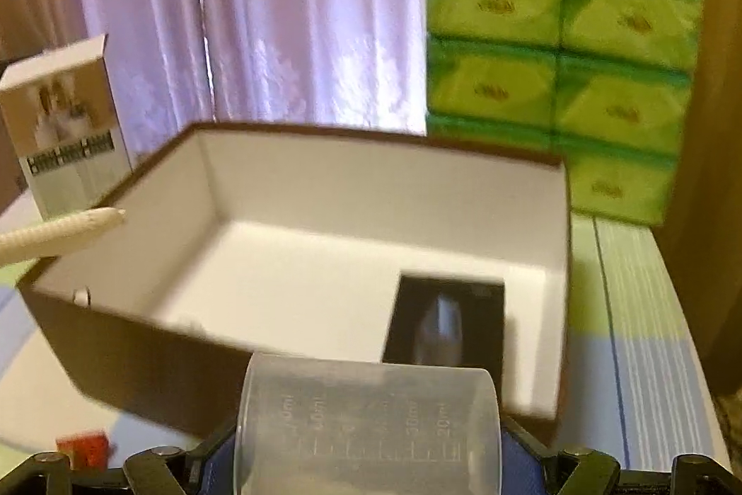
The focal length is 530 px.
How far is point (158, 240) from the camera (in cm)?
45.0
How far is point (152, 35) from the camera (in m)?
1.317
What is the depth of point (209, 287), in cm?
46.7
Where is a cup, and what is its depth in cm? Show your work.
Location: (368, 447)
Edges: (235, 441), (501, 451)
Size in the image = sqrt((501 - 235)^2 + (451 - 441)^2) = 266 px
True size ≈ 6.4 cm
Depth = focal length * true size / size in the image = 530 * 6.4 / 266 = 12.8 cm
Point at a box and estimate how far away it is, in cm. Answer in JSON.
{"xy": [174, 348], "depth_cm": 27.1}
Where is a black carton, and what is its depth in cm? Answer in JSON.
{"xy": [446, 323], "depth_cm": 35.9}
